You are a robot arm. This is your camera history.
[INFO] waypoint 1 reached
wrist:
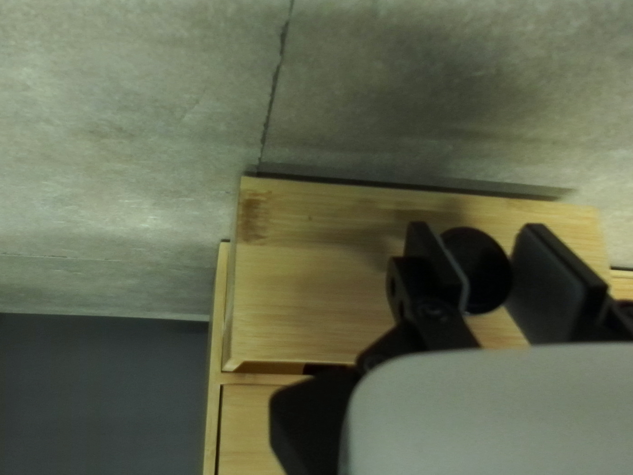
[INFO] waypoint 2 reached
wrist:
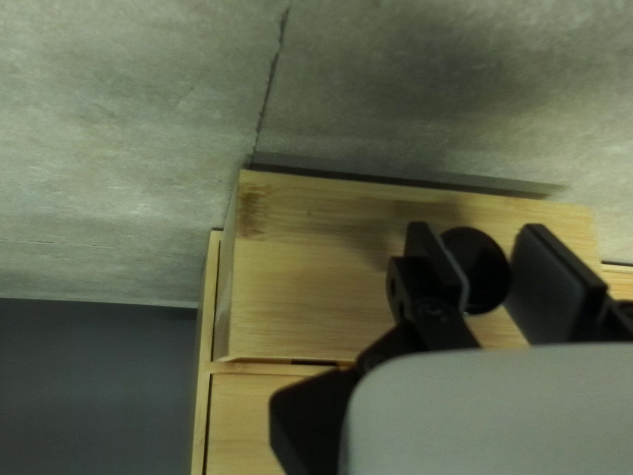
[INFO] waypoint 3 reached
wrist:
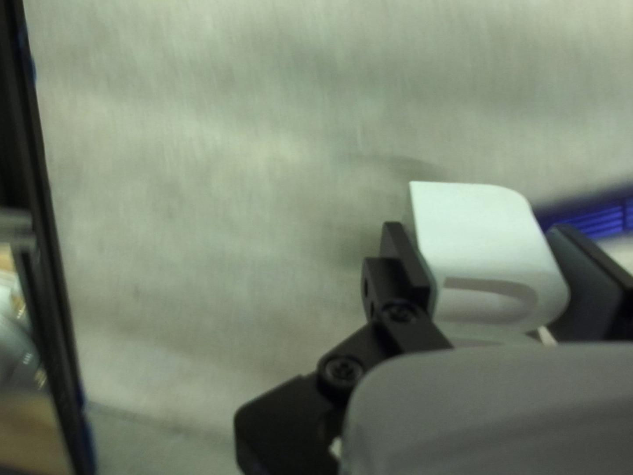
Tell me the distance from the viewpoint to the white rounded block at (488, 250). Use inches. About 6.1 inches.
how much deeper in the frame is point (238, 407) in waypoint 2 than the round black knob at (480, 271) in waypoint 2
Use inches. About 3.8 inches.
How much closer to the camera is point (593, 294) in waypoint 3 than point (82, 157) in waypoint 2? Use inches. 2.4 inches.
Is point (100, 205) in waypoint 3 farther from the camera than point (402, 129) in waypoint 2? Yes.
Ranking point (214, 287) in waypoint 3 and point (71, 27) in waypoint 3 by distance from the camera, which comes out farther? Point (214, 287) in waypoint 3.
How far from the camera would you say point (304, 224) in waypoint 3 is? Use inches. About 10.0 inches.
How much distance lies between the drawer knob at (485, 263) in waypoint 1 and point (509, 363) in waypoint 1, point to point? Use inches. About 3.3 inches.
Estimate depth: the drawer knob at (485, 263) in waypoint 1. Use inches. About 6.3 inches.
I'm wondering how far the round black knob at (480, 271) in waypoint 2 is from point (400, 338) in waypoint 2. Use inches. About 2.3 inches.
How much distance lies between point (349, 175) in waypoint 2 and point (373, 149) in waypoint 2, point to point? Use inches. About 1.1 inches.
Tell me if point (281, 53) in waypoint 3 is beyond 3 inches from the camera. Yes.
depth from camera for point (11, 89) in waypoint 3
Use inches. About 7.7 inches.
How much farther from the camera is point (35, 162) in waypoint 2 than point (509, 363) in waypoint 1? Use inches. 4.7 inches.
